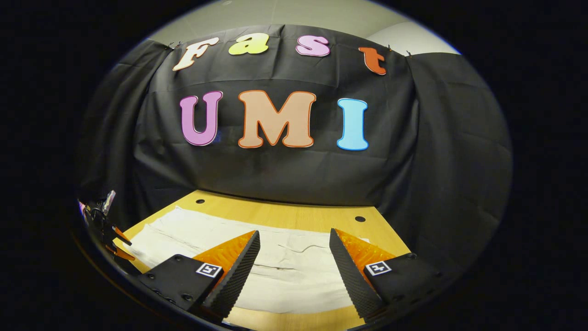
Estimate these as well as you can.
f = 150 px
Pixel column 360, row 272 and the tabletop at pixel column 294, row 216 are 59.7 centimetres apart.
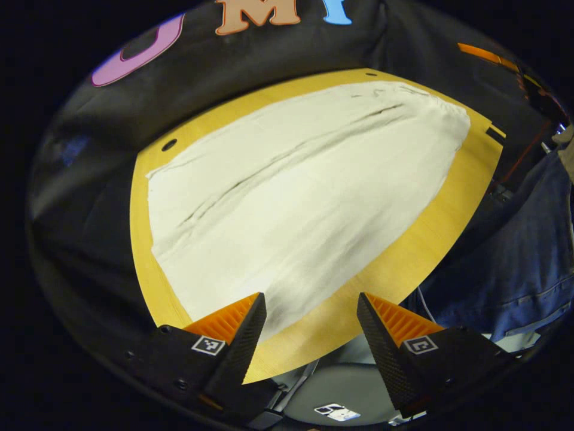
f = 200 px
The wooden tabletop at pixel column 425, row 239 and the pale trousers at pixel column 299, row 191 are 17.5 centimetres apart.
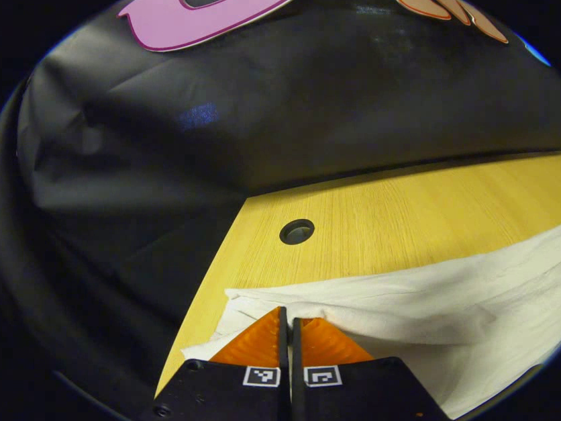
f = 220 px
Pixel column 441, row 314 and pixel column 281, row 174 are 34.5 centimetres apart.
